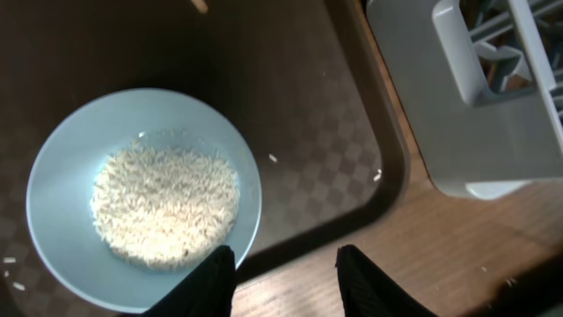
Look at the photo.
Before approaching the brown serving tray at (307, 105), how far must I move horizontally and vertically to be lined up, in meters?
Answer:
right by 0.018, then up by 0.015
How far is the dishwasher rack at (457, 114) from the end of the gripper fingers, in meters?
Answer:
0.151
if the hand moves 0.09 m straight ahead, does it still fall short of the white-blue bowl at (61, 180)
Answer:
no
My fingers vs the white-blue bowl at (61, 180): how far apart, left to right, in meters?
Answer:
left by 0.123
How far ahead along the tool axis is the brown serving tray at (307, 105) from the TCP, in meters?
Answer:
0.138
